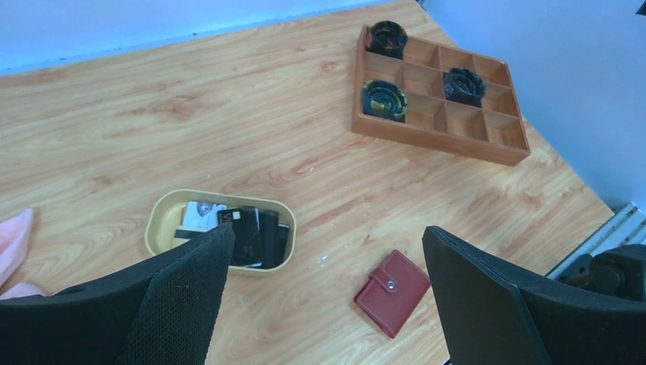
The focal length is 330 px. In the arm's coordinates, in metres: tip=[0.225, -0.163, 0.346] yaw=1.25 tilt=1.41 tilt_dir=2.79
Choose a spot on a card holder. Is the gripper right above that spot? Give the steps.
Card holder: pixel (388, 296)
Spot straight below the gripper: (276, 325)
Offset right in the image ≈ 0.151 m
Offset up in the image ≈ 0.043 m
Image right, in the arm's axes = (cos(yaw), sin(yaw)) = (cos(1.25), sin(1.25)) = (0.315, 0.949)
Image up, in the arm's axes = (-sin(yaw), cos(yaw)) = (-0.949, 0.315)
Move = offset right * image right + offset up * image up = 0.151 * (0.315, 0.949) + 0.043 * (-0.949, 0.315) = (0.007, 0.157) m
New position = tip + move = (0.225, -0.163) + (0.007, 0.157) = (0.232, -0.006) m
Distance to move = sqrt(0.007^2 + 0.157^2) = 0.157 m
Lined up (within 0.02 m)? 0.157 >= 0.02, so no
